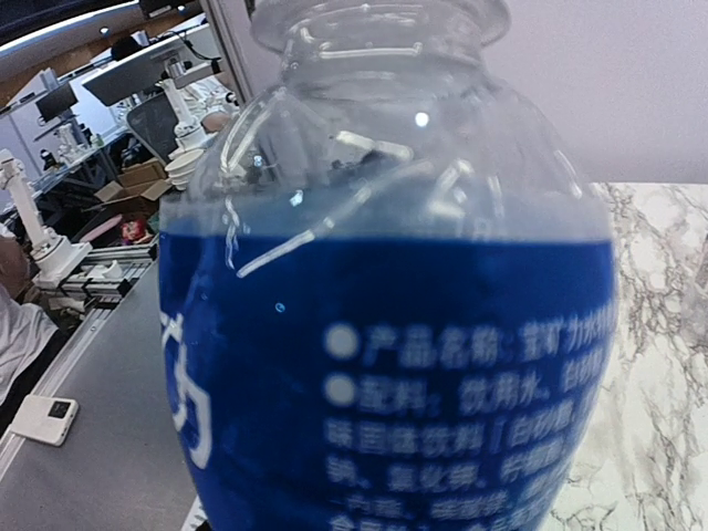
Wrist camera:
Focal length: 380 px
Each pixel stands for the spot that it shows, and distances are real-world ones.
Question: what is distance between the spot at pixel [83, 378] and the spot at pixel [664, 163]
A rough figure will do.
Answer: Approx. 108 cm.

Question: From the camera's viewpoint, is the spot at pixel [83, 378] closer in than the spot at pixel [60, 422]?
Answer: No.

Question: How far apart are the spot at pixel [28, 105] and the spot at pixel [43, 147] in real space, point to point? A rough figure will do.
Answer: Approx. 40 cm.

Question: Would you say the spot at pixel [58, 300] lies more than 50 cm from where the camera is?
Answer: Yes.

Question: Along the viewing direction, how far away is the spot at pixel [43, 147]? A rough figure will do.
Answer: Approx. 242 cm.

